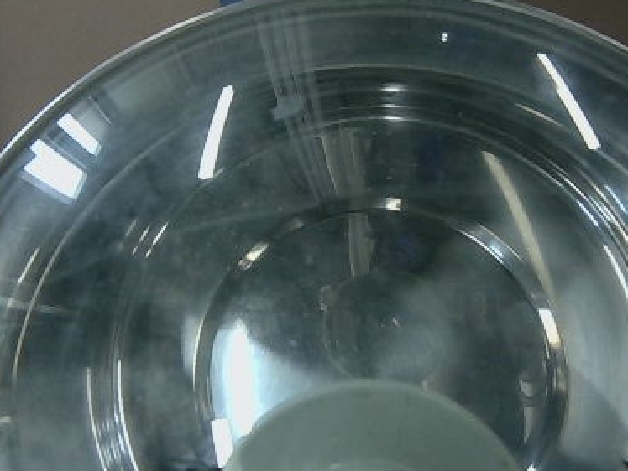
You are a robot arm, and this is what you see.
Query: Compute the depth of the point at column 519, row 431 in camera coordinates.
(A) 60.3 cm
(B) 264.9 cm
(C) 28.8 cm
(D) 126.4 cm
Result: C
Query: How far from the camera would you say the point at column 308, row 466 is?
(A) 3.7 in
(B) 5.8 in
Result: B
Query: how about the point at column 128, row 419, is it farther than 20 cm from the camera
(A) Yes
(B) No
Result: A
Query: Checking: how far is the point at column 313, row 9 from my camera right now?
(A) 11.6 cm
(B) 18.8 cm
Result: B
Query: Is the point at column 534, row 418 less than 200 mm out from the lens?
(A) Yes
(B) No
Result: B
